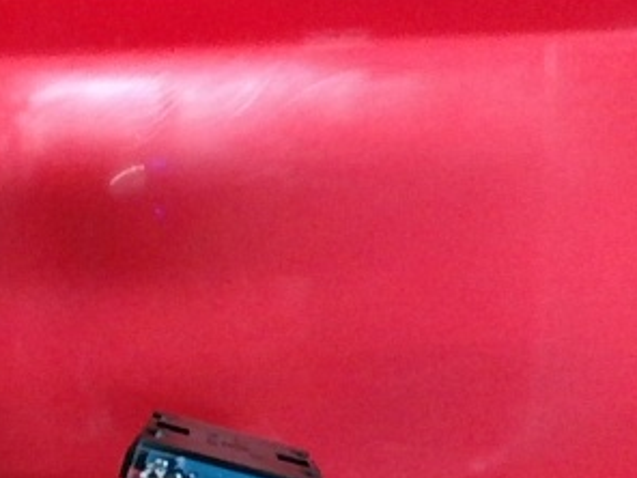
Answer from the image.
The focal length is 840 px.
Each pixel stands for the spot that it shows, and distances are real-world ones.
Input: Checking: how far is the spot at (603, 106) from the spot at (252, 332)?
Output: 10.3 centimetres
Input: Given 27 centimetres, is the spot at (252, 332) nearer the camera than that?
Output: Yes
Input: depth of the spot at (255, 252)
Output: 20.5 centimetres
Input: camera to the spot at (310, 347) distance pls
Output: 21.0 centimetres
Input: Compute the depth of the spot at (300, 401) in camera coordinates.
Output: 21.2 centimetres
